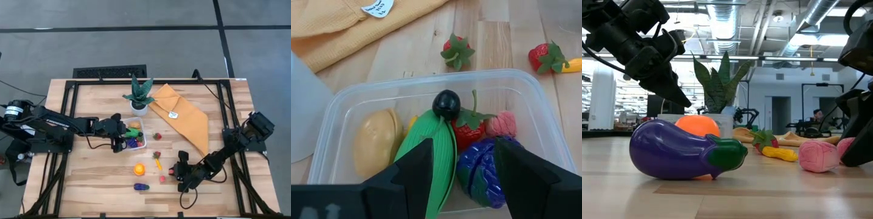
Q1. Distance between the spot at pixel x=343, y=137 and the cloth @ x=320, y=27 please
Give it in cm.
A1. 18.9

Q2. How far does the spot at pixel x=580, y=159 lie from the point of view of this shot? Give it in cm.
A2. 17.2

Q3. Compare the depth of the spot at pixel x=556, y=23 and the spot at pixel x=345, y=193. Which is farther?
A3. spot at pixel x=556, y=23

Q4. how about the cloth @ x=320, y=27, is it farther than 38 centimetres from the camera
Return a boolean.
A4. false

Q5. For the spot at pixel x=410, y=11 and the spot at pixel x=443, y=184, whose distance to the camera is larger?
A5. spot at pixel x=410, y=11

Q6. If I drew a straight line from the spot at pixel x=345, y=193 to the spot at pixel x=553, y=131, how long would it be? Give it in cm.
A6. 14.1

